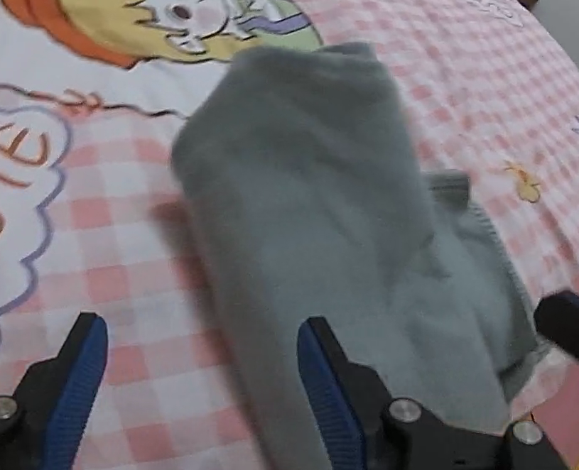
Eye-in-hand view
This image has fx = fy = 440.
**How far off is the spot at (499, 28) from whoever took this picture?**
The spot at (499, 28) sits about 608mm away.

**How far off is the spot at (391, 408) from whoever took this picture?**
The spot at (391, 408) sits about 83mm away.

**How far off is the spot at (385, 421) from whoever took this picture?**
The spot at (385, 421) sits about 80mm away.

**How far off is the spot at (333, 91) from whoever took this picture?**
The spot at (333, 91) sits about 171mm away.

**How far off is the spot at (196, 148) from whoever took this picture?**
The spot at (196, 148) sits about 171mm away.

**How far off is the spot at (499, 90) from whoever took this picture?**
The spot at (499, 90) sits about 520mm away.

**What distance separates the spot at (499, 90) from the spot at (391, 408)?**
Around 561mm.

